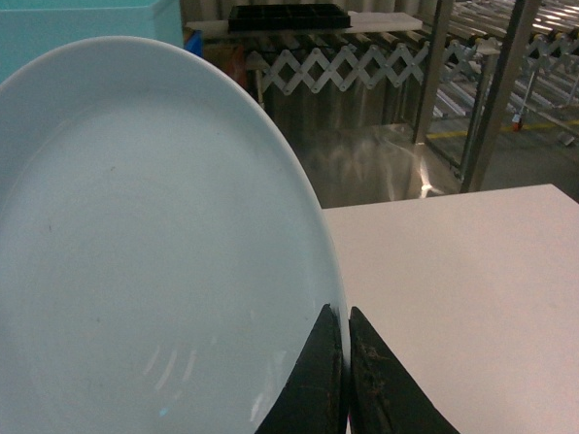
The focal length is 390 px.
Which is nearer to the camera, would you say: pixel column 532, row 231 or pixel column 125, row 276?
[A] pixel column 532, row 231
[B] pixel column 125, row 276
B

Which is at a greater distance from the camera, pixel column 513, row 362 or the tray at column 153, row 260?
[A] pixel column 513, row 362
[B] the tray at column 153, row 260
A

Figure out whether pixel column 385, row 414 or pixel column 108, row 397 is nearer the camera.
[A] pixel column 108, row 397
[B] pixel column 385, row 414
B

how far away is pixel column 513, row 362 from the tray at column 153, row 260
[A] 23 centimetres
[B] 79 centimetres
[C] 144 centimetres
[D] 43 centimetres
D

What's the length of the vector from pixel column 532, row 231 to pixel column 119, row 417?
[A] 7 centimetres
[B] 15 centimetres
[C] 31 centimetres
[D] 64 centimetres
D

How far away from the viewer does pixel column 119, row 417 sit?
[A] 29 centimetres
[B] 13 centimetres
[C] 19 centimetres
B

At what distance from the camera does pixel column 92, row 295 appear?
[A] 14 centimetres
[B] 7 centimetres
A

